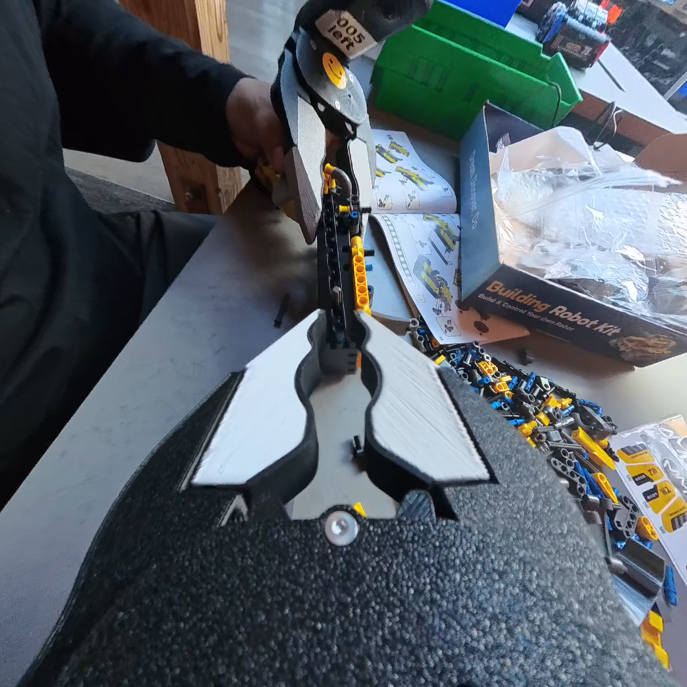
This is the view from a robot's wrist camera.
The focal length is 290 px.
How far would I have to move to get from the model at [359, 274] to the loose black pin at [281, 310] in a straight line?
[a] 5.1 cm
[b] 8.5 cm
b
The model at [359, 274] — depth?
[a] 45.9 cm
[b] 29.7 cm
[c] 19.2 cm
[d] 71.1 cm
c
Can you tell how far the loose black pin at [281, 310] is from the camera?
[a] 48.8 cm
[b] 24.6 cm
[c] 12.4 cm
[d] 6.3 cm
b
I'd like to know which is nearer the camera: the surface at [407, 365] or the surface at [54, 408].
[a] the surface at [54, 408]
[b] the surface at [407, 365]
b
Quick one: the surface at [519, 212] nearer the lens than the surface at [322, 503]?
[a] No
[b] Yes
a
So how far is the surface at [176, 180] from the surface at [519, 212]?
[a] 104.7 cm
[b] 628.7 cm
[c] 345.9 cm
[d] 190.3 cm
a
